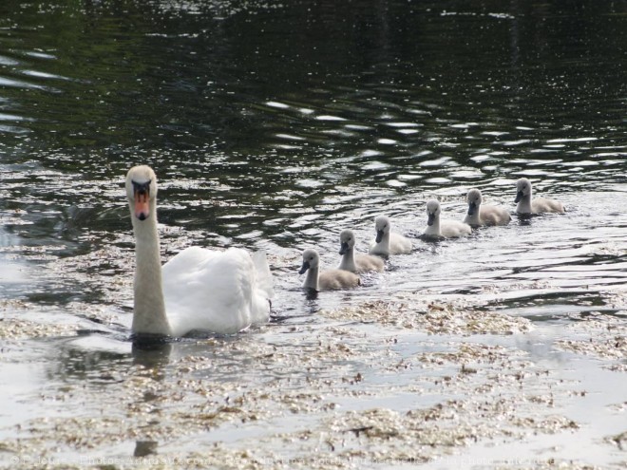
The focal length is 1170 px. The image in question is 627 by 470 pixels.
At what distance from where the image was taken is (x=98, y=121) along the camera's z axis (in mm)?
20094

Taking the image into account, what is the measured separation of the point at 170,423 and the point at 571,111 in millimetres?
15657

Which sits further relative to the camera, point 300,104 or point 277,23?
point 277,23

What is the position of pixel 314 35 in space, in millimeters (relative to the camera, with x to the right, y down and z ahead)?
(39, -5497, 32344)

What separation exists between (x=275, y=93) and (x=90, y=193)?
8678 mm

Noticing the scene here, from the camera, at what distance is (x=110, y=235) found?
43.4 feet

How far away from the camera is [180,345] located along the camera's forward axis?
9258 millimetres

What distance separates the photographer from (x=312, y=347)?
9.27 m

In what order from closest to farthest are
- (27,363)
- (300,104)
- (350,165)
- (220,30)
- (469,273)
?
(27,363), (469,273), (350,165), (300,104), (220,30)

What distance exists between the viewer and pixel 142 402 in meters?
7.80

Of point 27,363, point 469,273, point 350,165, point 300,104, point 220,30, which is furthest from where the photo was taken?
point 220,30

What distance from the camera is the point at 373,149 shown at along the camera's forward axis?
1838 centimetres

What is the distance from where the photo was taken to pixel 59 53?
27281 millimetres

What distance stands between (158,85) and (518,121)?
24.4 feet

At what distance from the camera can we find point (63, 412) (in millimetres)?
7559

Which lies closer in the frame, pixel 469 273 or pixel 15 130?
pixel 469 273

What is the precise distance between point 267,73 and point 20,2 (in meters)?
15.8

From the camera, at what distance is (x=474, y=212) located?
14.6 meters

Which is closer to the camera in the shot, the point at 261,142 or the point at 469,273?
the point at 469,273

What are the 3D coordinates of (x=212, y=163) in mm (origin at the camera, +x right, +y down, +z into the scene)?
(-1484, -1045, 17219)

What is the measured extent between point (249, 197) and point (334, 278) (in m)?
3.48

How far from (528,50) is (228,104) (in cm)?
1061

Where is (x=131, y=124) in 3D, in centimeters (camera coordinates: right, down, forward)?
(-308, -187, 1989)
